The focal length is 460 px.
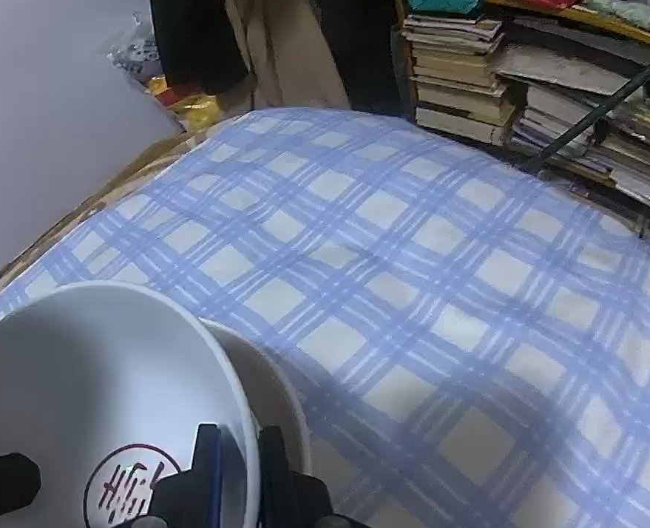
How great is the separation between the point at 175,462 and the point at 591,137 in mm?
958

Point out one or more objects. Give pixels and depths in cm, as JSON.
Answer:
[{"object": "blue-and-white plaid cloth", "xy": [498, 350], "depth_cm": 23.3}]

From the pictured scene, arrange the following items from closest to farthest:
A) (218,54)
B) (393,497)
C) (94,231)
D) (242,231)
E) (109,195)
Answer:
1. (393,497)
2. (242,231)
3. (94,231)
4. (109,195)
5. (218,54)

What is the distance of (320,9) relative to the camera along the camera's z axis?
0.909m

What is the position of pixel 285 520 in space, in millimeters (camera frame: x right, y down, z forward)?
(-6, 49, 77)

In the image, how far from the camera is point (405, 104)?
1.012 meters

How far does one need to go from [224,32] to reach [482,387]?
933mm

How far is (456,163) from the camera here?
0.357m

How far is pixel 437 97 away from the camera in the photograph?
3.092 ft

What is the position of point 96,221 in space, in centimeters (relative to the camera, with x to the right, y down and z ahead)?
(-21.4, -4.5, 39.3)

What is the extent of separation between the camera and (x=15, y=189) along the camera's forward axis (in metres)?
0.934

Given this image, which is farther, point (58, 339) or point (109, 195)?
point (109, 195)

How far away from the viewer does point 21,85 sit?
0.839 meters

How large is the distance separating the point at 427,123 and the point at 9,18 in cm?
98.6

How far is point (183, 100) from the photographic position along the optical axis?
1.022 meters

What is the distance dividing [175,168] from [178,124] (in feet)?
2.826

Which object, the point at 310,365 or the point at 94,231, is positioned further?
the point at 94,231

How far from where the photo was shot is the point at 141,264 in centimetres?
32.2
